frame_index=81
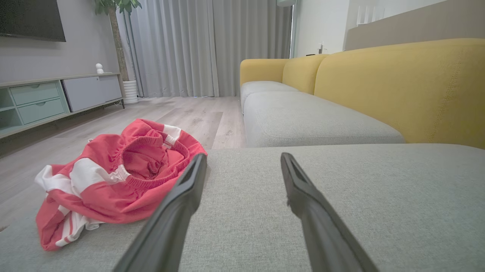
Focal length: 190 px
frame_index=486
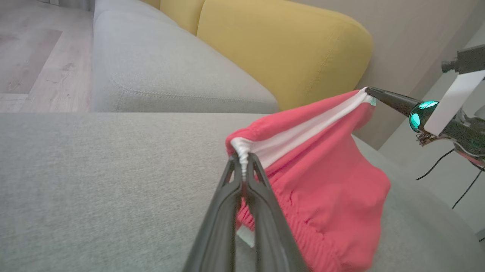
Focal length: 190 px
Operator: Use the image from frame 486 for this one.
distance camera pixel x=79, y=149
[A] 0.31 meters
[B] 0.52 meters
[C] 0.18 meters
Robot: [C]
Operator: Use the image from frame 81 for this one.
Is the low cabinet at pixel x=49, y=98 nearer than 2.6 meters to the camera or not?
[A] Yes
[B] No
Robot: [A]
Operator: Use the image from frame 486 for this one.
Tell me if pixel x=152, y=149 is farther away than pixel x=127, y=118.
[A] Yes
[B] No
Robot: [B]
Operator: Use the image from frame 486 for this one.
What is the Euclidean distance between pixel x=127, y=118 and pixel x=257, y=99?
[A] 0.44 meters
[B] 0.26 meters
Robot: [A]
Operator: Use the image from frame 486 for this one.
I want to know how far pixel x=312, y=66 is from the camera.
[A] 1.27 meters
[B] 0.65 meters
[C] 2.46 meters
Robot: [B]
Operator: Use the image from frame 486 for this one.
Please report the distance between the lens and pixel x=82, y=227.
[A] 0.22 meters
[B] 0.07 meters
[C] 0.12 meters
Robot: [C]
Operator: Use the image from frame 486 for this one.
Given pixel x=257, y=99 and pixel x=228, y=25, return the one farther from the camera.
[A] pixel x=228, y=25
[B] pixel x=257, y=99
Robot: [A]
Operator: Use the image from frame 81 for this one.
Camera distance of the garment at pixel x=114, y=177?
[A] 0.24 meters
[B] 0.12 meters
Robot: [A]
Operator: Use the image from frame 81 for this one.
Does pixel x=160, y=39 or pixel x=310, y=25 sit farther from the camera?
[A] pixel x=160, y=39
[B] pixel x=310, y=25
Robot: [A]
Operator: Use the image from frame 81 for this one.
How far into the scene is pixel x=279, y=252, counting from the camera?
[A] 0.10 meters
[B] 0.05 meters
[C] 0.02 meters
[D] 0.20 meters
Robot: [D]
